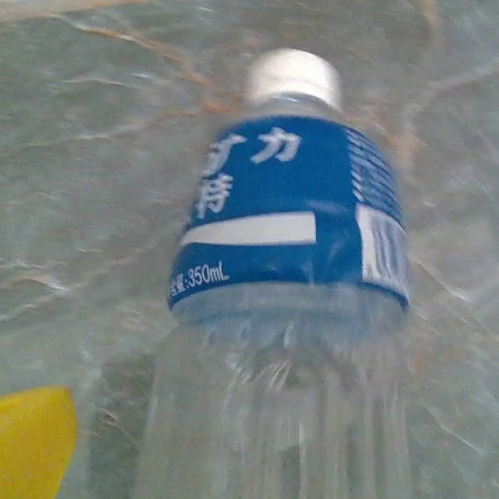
[request] How much approach distance remains between the fingertips and the blue-labelled bottle in mm?
[reply] 40
[request] How much approach distance remains between the fingertips and the blue label in mm?
[reply] 30
[request] Is the arm lined up on the blue label, give or take 50 mm?
[reply] yep
[request] I need to line up with the blue-labelled bottle. How far sideways in mm?
[reply] left by 6
